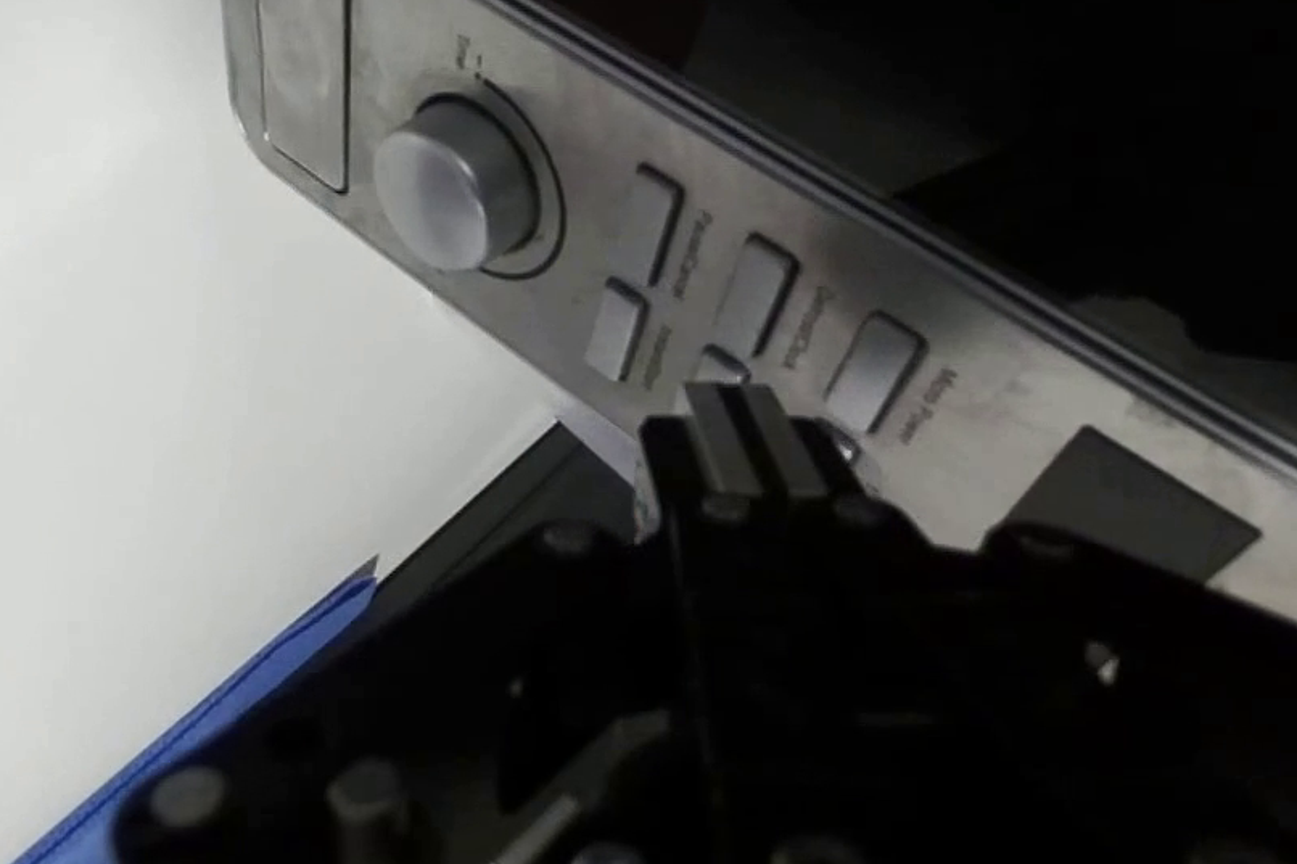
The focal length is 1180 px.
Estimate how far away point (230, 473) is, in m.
0.411
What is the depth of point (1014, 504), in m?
0.178
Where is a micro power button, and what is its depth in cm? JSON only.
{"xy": [874, 374], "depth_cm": 18.2}
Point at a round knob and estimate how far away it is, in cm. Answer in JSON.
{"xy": [454, 189], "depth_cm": 21.6}
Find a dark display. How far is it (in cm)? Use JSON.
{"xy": [1135, 502], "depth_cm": 16.3}
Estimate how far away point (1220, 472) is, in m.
0.152
